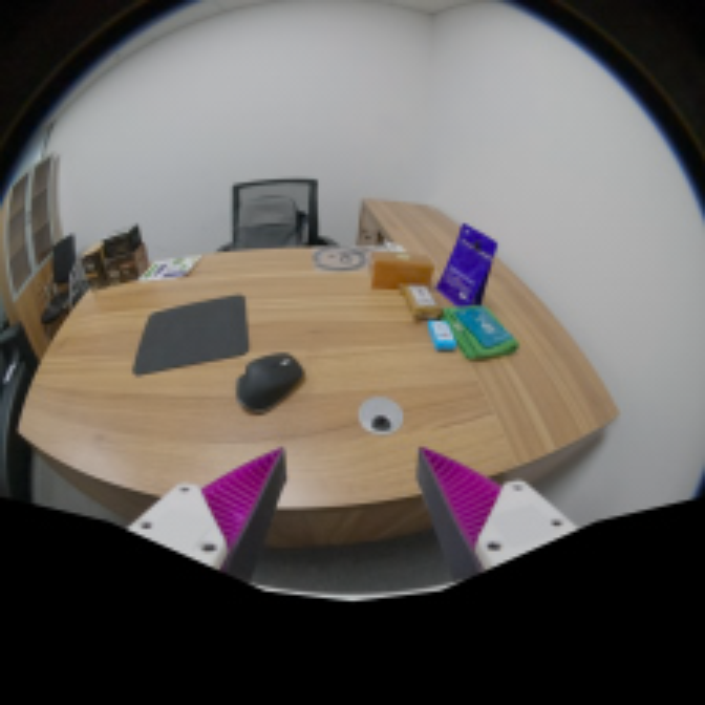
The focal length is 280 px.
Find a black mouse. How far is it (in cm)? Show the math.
Pixel: (265, 379)
Edges: (250, 363), (281, 394)
Size in pixels = √((281 - 250)² + (394 - 363)²) = 44 px
Real size ≈ 6.7 cm
Distance from the camera = focal length · real size / size in pixels = 280 · 6.7 / 44 = 42.6 cm
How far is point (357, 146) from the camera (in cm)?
144.7
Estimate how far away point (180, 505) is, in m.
0.080
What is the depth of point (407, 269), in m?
0.650
